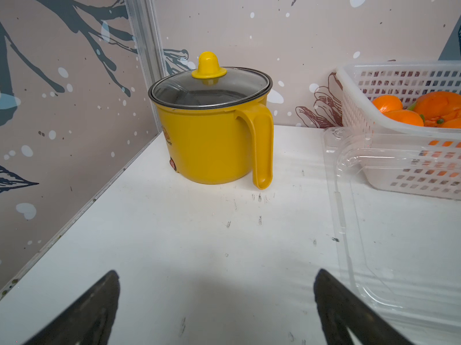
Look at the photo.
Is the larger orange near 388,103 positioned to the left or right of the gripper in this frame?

The side of the gripper that the larger orange near 388,103 is on is the right.

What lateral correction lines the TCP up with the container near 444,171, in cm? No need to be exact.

The left-right offset of the container near 444,171 with respect to the end effector is 25 centimetres right.

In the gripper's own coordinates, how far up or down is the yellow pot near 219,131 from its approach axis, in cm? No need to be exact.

In gripper coordinates, the vertical correction needed to align with the yellow pot near 219,131 is 2 centimetres up.

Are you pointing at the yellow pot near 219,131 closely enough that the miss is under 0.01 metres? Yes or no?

no

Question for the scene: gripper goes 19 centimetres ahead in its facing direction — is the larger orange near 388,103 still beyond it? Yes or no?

yes

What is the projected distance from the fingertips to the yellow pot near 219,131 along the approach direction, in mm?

Only counting the approach direction, the yellow pot near 219,131 is forward of the fingertip plane by 160 millimetres.

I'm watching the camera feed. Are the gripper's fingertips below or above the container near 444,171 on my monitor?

In the camera image, the gripper's fingertips are below the container near 444,171.

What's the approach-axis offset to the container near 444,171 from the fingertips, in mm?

Only counting the approach direction, the container near 444,171 is forward of the fingertip plane by 124 millimetres.

